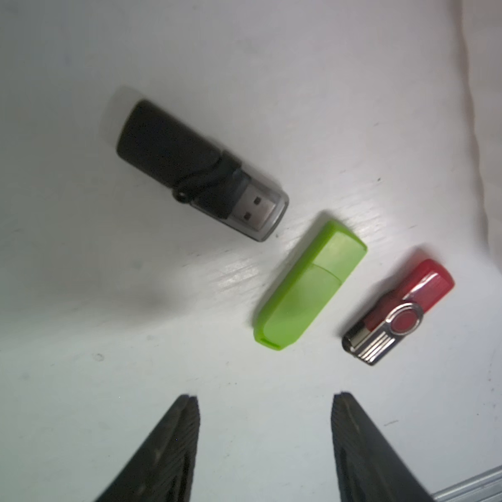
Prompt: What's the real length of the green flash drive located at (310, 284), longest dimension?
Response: 0.059 metres

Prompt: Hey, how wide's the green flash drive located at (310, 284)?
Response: 0.021 metres

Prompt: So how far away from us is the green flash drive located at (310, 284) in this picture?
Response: 0.111 metres

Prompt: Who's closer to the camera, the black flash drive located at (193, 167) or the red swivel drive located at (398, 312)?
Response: the black flash drive

